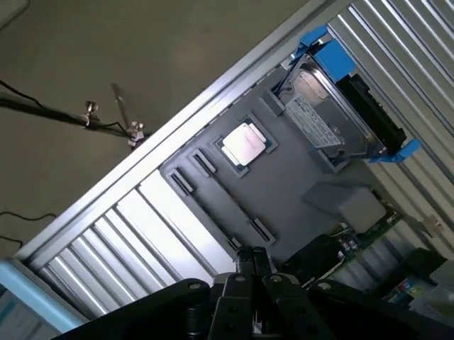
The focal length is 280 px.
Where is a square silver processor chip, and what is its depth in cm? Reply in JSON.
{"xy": [244, 144], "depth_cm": 33.7}
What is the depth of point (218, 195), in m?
0.349
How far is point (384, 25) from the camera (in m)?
0.362
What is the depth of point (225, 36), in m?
1.219
